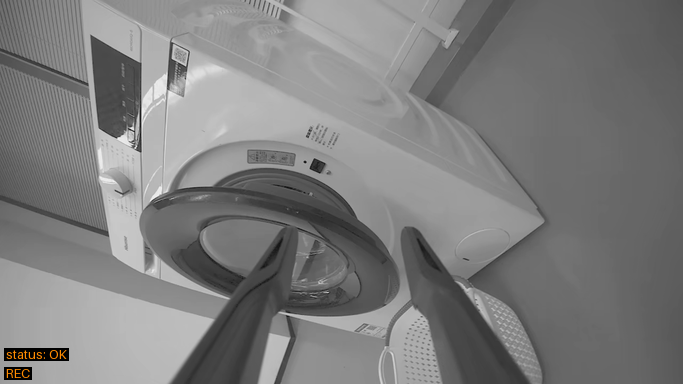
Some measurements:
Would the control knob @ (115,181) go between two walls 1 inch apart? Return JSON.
{"result": false}
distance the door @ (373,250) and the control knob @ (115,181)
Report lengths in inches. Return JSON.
{"result_in": 18.6}
